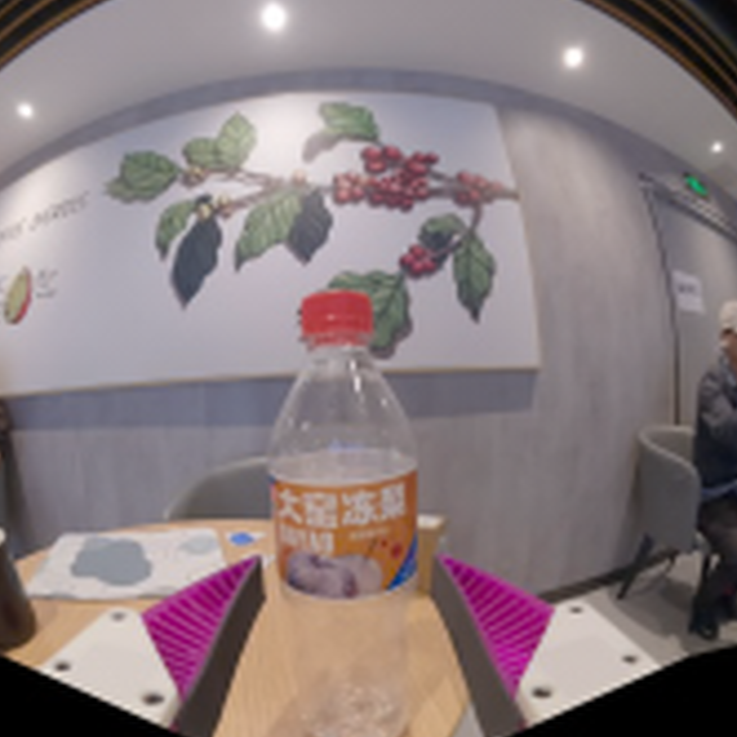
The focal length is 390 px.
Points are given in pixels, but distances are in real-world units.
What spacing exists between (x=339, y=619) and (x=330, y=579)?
0.066ft

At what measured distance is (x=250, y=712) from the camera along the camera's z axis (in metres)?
0.164

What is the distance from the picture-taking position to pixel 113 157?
1241mm

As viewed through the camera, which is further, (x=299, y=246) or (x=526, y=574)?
(x=526, y=574)

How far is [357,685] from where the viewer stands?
133 mm

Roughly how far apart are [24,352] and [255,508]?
4.212 feet

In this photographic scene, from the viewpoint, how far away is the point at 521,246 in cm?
137.7

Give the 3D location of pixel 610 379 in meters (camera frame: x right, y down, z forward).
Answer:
(1.065, 0.016, 1.467)

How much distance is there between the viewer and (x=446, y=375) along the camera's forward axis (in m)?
1.374

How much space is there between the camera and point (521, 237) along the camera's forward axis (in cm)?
137.8

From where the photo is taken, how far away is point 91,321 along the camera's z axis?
4.021 ft

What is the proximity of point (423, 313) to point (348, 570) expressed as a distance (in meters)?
1.248

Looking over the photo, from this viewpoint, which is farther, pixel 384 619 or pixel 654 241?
pixel 654 241

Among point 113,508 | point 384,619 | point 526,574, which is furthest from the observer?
point 526,574

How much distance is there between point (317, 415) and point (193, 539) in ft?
1.491

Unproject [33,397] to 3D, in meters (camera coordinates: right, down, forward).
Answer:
(-1.448, 0.069, 1.206)

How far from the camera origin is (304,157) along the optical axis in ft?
4.286

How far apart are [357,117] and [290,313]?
2.837 ft

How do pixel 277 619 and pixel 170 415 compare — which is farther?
pixel 170 415

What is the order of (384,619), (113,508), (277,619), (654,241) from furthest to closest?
(654,241), (113,508), (277,619), (384,619)

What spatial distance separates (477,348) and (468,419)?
260 mm

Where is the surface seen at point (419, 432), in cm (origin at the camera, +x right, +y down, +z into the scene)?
(18.3, 22.5, 136.3)

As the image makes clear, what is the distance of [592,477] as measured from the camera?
1.449m
